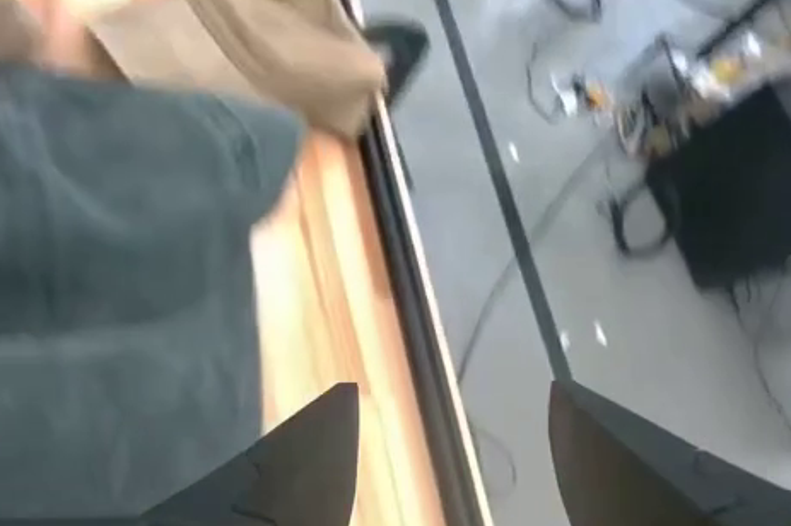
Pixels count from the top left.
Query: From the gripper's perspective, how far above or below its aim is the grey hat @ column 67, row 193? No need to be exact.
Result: 3 cm up.
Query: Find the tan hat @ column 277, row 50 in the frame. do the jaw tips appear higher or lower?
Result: Lower.
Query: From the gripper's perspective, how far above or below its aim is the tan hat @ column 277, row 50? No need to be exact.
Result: 9 cm up.
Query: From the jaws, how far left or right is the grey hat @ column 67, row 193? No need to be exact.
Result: 11 cm to the left.
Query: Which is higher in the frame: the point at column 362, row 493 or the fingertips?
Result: The fingertips.
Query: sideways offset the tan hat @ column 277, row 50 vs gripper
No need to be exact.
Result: 11 cm to the left.
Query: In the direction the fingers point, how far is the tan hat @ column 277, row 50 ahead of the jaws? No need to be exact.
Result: Approximately 36 cm.
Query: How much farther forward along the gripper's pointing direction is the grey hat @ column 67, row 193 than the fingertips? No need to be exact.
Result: Approximately 6 cm.
